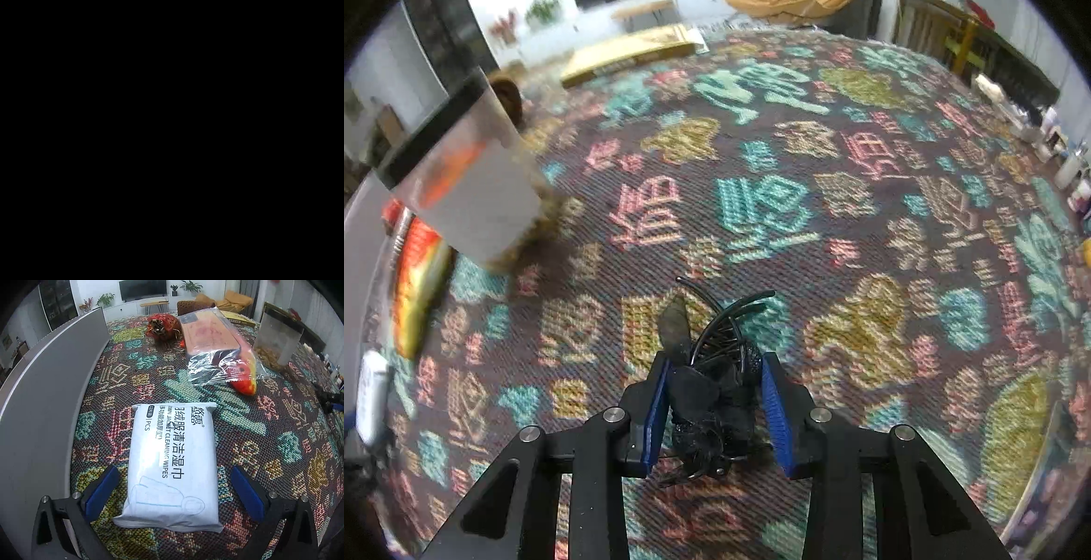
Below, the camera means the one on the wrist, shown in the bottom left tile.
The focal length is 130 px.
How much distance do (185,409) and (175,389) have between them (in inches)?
1.85

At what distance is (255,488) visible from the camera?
0.07m

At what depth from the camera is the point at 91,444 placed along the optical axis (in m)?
0.12

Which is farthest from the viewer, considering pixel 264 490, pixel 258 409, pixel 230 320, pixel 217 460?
pixel 230 320

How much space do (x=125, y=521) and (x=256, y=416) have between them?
0.551 ft

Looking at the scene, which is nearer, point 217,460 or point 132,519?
point 132,519

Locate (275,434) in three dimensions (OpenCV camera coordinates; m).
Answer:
(0.118, 0.008, 0.121)

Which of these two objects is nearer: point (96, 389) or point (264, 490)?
point (264, 490)

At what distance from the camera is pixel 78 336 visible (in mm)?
116

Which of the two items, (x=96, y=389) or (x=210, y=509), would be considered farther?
(x=96, y=389)

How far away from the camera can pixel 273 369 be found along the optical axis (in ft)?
0.58

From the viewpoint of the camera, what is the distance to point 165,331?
17.2 centimetres

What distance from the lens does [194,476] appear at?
0.09 m

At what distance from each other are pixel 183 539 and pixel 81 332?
27.4cm

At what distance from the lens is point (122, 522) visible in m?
0.08

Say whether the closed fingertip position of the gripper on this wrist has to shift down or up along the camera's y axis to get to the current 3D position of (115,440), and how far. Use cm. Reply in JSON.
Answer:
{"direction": "up", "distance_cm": 2.2}

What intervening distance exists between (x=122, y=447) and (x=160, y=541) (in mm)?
93

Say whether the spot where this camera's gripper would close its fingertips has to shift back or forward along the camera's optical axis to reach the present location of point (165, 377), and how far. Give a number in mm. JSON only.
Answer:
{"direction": "forward", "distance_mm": 32}

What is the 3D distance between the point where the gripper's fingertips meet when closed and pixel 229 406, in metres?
0.09

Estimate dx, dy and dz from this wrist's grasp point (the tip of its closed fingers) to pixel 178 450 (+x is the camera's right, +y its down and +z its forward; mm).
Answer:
(4, -19, -35)

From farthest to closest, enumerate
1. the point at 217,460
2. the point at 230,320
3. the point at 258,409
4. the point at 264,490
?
the point at 230,320 > the point at 258,409 > the point at 217,460 > the point at 264,490

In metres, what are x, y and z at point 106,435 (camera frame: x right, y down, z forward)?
(-0.070, 0.008, 0.124)

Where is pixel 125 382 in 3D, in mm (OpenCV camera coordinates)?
(-65, -61, 160)

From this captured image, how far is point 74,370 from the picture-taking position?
12.4 centimetres

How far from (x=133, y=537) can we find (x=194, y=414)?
0.391 feet

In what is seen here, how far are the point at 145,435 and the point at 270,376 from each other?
22.1 centimetres

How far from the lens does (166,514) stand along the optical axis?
7.5 cm
